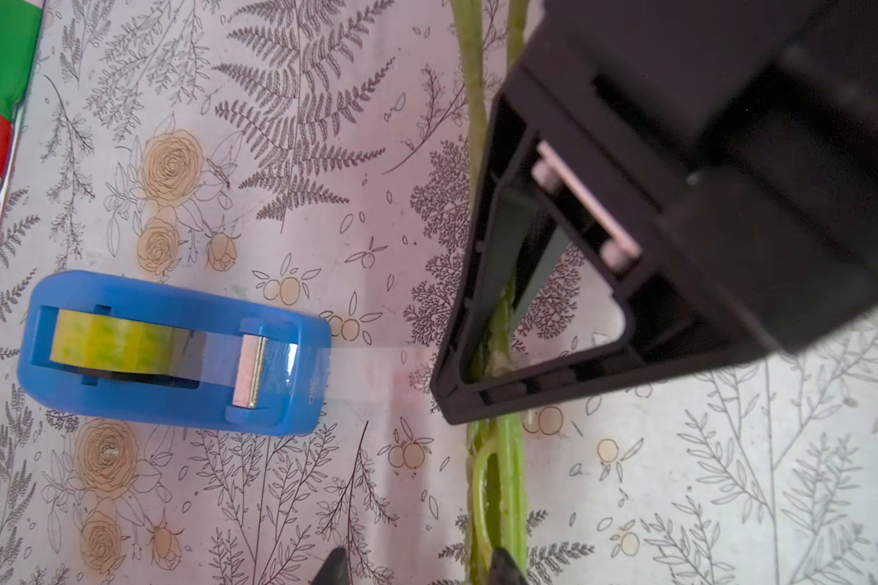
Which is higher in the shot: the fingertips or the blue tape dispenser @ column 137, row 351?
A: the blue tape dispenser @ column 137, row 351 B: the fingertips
A
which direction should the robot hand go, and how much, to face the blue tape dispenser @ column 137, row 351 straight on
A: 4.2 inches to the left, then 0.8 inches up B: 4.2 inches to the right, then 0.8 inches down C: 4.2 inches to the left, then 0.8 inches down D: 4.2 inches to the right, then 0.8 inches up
A
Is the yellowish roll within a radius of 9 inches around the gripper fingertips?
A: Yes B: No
A
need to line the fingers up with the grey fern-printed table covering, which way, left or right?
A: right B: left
B
